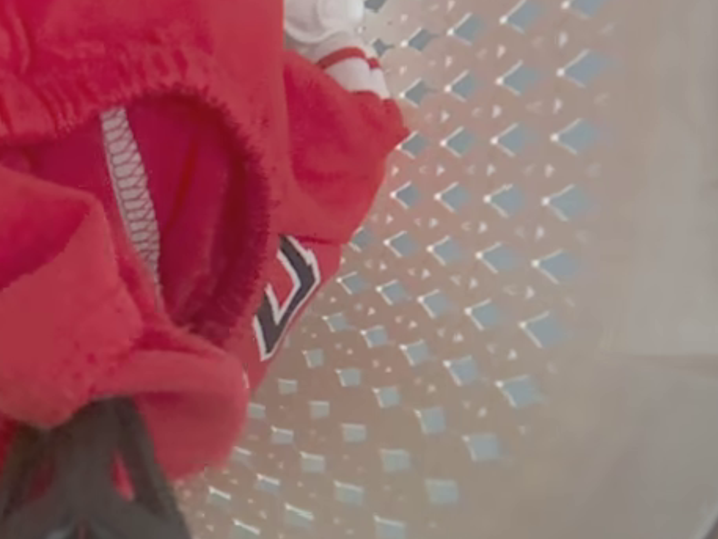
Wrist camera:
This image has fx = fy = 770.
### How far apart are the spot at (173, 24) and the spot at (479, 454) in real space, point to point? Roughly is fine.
approx. 11 cm

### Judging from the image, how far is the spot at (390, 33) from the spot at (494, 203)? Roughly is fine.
approx. 6 cm

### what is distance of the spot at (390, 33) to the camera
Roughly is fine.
approx. 23 cm

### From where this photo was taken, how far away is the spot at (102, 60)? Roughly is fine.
approx. 13 cm

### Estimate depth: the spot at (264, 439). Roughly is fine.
approx. 21 cm

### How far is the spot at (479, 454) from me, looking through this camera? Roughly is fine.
approx. 18 cm

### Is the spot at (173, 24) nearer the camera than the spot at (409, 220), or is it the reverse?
the spot at (173, 24)

